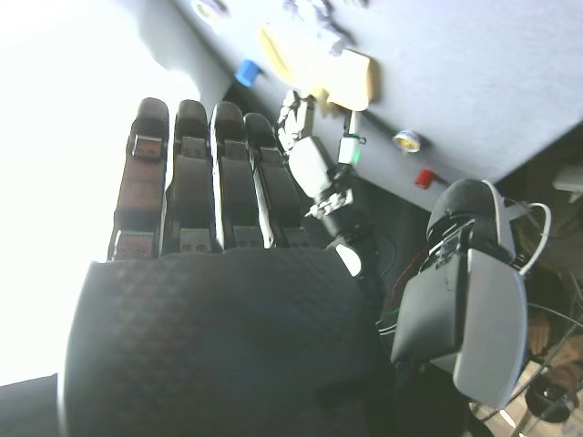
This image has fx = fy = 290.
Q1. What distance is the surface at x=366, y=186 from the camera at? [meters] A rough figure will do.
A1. about 0.95 m

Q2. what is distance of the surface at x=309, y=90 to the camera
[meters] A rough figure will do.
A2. about 0.58 m

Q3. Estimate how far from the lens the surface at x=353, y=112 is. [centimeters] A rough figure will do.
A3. about 54 cm

